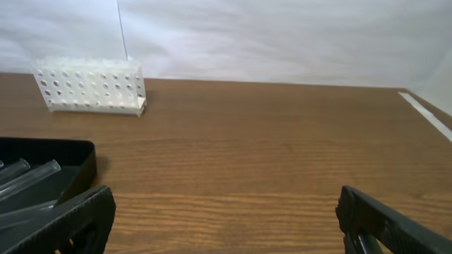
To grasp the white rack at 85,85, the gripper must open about 9.8 cm.
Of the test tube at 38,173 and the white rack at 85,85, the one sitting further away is the white rack.
